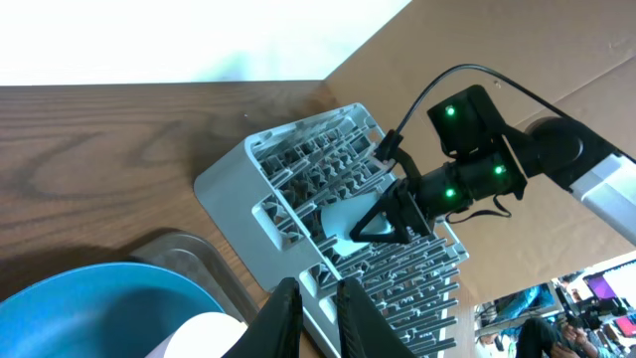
### For this image, determine the depth of the spot at pixel column 521, row 250. Report lengths in centimetres. Roughly is fine. Number only.
87

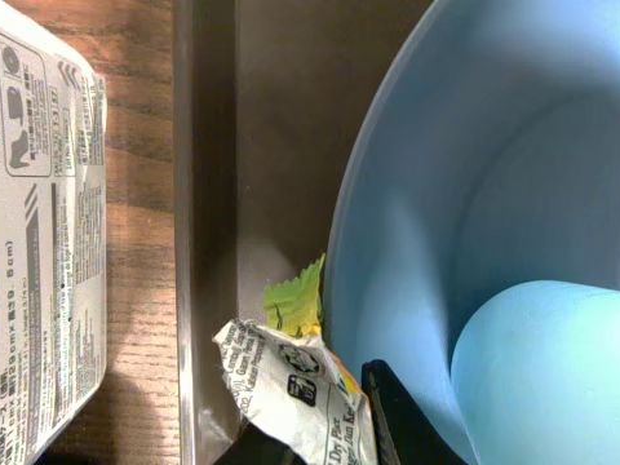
### For this image, determine the depth of the spot at pixel column 62, row 103. Report lengths in centimetres. Roughly is fine. Number only.
10

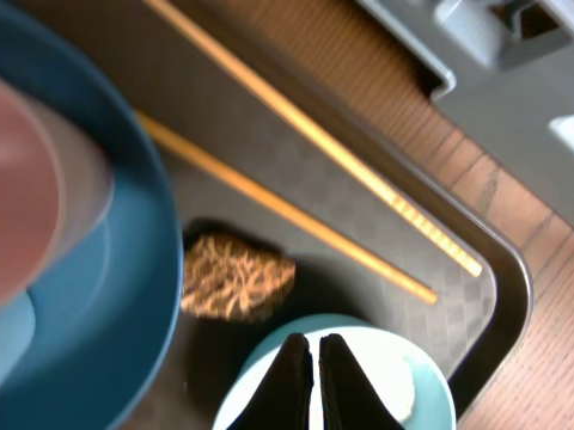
### For this image, determine the depth of the spot at pixel column 278, row 252. Report lengths in centimetres. Roughly is fine. Number only.
21

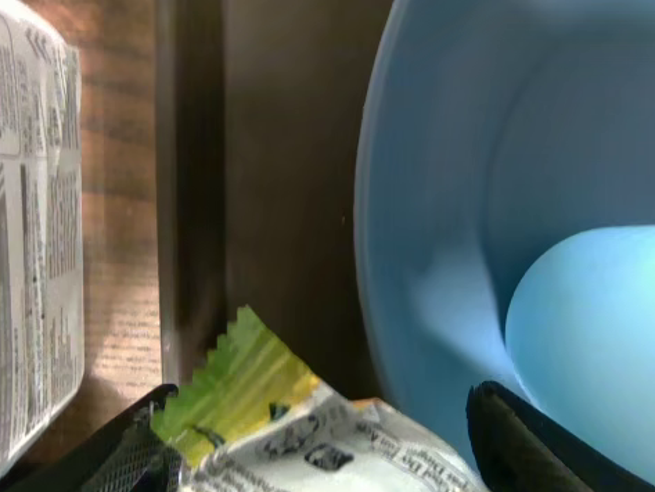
### For this image, determine the depth of the spot at pixel column 94, row 21. Report lengths in centimetres. Roughly is fine. Number only.
12

